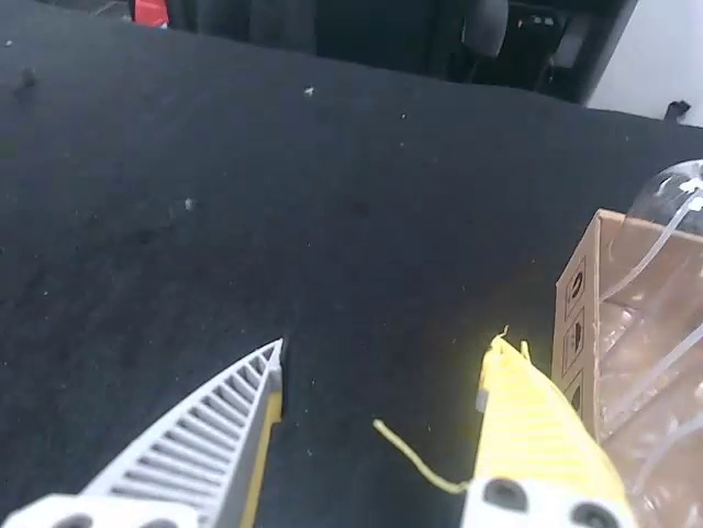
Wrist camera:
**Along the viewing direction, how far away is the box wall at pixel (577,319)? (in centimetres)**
About 21.2 centimetres

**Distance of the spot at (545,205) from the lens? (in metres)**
About 0.302 metres

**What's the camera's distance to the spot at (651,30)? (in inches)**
About 57.2 inches

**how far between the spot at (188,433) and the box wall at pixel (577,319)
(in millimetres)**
About 176 millimetres

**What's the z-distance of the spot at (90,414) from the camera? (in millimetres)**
About 198 millimetres

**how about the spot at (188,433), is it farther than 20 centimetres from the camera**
No

